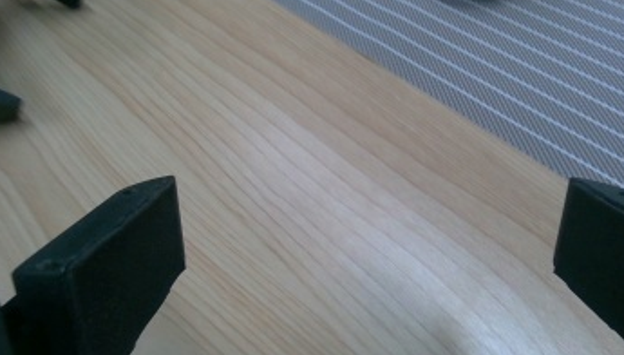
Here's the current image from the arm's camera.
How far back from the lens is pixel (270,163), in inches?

roughly 7.5in

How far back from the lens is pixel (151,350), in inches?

roughly 6.1in

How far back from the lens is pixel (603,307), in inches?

roughly 3.0in

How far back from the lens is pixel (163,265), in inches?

roughly 3.2in

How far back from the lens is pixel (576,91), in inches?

roughly 7.5in

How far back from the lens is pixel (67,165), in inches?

roughly 8.1in

